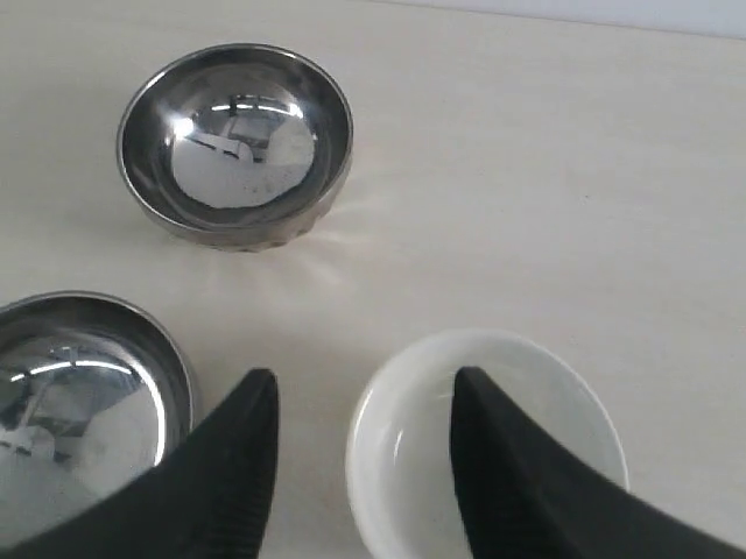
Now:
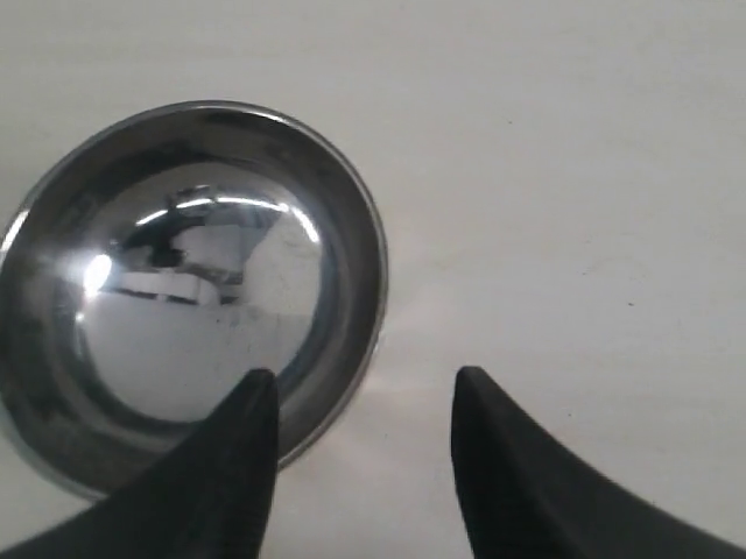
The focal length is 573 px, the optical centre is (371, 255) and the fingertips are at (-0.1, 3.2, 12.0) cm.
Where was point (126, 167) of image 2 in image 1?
[212, 72]
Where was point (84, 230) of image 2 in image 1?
[182, 103]
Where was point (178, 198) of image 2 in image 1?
[236, 100]
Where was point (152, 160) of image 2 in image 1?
[226, 72]
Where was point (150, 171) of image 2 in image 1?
[224, 79]
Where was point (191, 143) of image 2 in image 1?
[248, 69]
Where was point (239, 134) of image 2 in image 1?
[276, 67]
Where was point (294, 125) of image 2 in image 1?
[311, 65]
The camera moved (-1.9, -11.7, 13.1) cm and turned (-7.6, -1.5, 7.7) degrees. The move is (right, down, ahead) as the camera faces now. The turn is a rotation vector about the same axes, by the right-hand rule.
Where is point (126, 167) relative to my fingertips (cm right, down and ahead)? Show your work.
In image 1: (212, 72)
Lens distortion: small
Corrected for the turn = (212, 72) rotated by (7.6, 1.5, -7.7) degrees = (191, 10)
Disparity in y = 10 - 167 = -157 px
Pixels from centre = 10 - 255 = -245 px
Depth = (focal length × move down - pixels from centre × move ahead) / disparity = (573 × (-11.7) - (-245) × 13.1) / (-157) = (-6704.1 - (-3209.5)) / (-157) = -3494.6 / (-157) = 22.3 cm
Right of the camera = (x - centre x) × depth / focal length = (126 - 371) × 22.3 / 573 = -9.5 cm
Down from the camera = (y - centre y) × depth / focal length = (167 - 255) × 22.3 / 573 = -3.4 cm
Offset = (right, down, depth) - fingertips = (-9.5, -3.4, 22.3) - (-0.1, 3.2, 12.0) = (-9.4, -6.6, 10.3) cm
Between the fingers? no
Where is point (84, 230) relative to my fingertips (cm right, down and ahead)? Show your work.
In image 1: (182, 103)
Lens distortion: small
Corrected for the turn = (182, 103) rotated by (7.6, 1.5, -7.7) degrees = (166, 47)
Disparity in y = 47 - 230 = -183 px
Pixels from centre = 47 - 255 = -208 px
Depth = (focal length × move down - pixels from centre × move ahead) / disparity = (573 × (-11.7) - (-208) × 13.1) / (-183) = (-6704.1 - (-2724.8)) / (-183) = -3979.3 / (-183) = 21.7 cm
Right of the camera ≈ -10.7 cm
Down from the camera ≈ -1.0 cm
Offset = (right, down, depth) - fingertips = (-10.7, -1.0, 21.7) - (-0.1, 3.2, 12.0) = (-10.6, -4.2, 9.7) cm
Between the fingers? no
